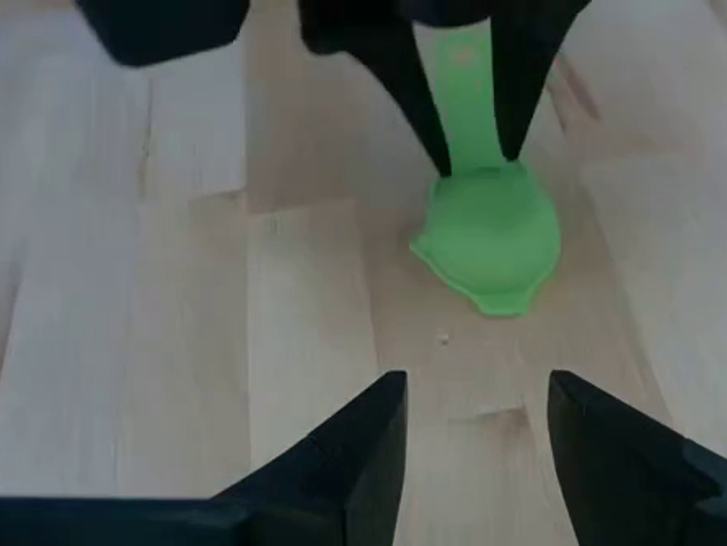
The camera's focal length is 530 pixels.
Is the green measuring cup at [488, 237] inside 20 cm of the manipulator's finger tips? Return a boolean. True
